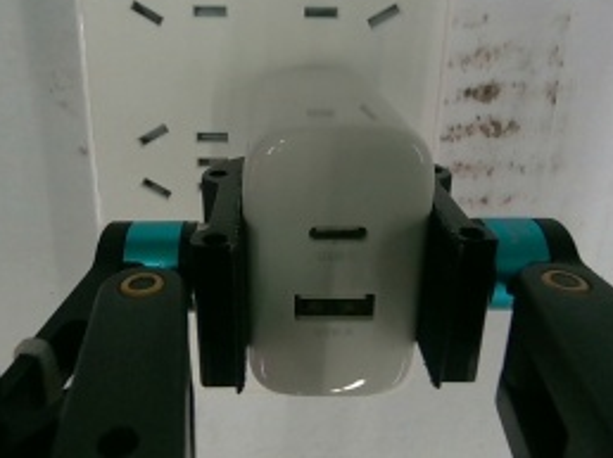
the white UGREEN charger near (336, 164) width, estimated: 3 cm
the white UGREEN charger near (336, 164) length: 7 cm
